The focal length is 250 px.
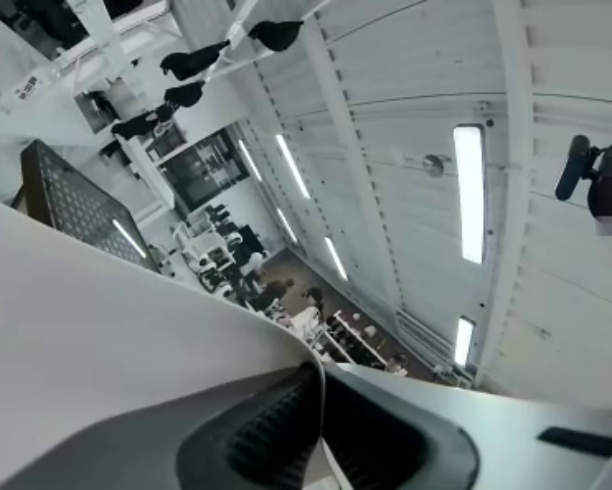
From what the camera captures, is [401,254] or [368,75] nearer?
[368,75]

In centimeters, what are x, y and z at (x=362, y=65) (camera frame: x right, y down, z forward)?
(46.9, -151.0, 177.2)

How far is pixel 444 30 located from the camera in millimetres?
1278

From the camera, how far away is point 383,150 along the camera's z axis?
2.165m

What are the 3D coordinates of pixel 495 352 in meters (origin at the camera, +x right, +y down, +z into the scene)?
(2.558, 1.482, 2.752)

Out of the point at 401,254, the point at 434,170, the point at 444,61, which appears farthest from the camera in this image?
the point at 401,254

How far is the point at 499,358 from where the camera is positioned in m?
2.785

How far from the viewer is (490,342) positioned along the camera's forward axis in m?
2.711

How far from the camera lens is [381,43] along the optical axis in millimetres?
1574

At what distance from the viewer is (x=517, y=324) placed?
2357 millimetres

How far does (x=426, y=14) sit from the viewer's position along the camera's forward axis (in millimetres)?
1264

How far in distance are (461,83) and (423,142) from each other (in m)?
0.578

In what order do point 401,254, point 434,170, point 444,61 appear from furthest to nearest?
point 401,254 → point 434,170 → point 444,61

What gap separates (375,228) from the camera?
2768 millimetres

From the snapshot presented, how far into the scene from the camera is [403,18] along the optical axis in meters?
1.368

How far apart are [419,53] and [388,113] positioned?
1.814 ft

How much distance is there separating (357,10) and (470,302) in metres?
3.175

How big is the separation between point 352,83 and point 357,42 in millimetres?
355

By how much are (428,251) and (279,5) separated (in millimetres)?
2521

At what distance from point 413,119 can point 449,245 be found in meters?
1.305

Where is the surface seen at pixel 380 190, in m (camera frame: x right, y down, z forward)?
(0.762, -0.558, 2.452)
